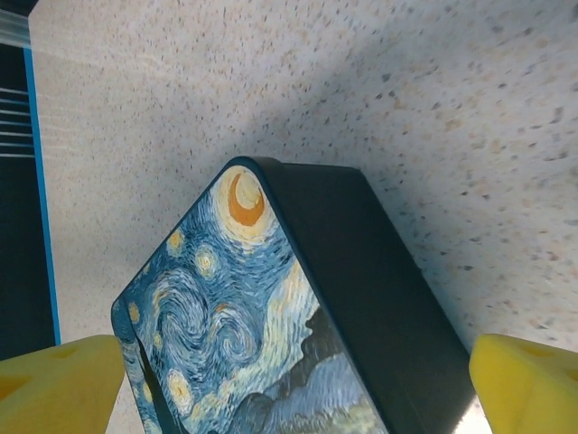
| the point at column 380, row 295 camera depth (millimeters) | 133 |
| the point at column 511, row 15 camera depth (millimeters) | 134 |
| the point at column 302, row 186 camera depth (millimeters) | 138 |
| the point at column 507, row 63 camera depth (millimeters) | 136 |
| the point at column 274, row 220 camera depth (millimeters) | 122 |
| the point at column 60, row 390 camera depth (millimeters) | 71 |
